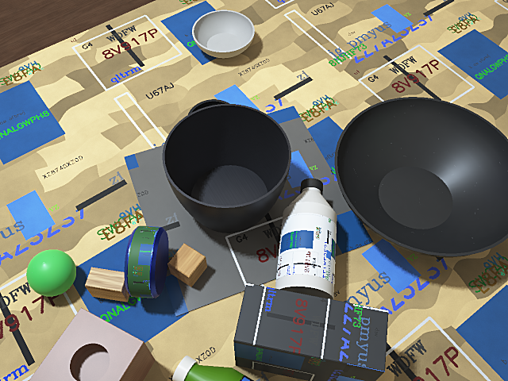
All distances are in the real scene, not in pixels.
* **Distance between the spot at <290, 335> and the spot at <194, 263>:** 16.7cm
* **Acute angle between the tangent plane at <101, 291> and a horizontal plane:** 89°
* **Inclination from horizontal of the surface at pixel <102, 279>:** 0°
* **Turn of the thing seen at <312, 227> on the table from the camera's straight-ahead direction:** 6°
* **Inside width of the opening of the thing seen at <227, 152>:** 15.2cm
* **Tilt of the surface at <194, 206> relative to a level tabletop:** 85°
